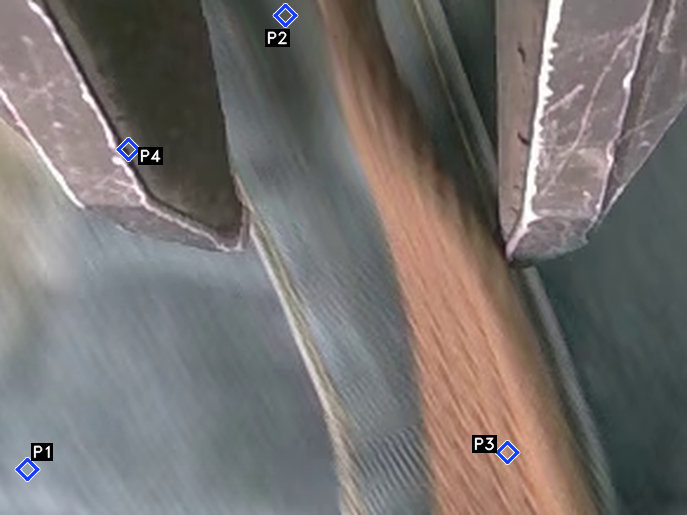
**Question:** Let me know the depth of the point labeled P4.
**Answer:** About 75 mm from the camera.

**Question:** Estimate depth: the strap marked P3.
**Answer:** 101 mm.

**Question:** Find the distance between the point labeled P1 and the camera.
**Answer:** About 187 mm.

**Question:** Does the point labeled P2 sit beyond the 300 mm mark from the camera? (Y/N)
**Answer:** N.

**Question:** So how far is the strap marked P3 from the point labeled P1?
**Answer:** Best guess: 120 mm.

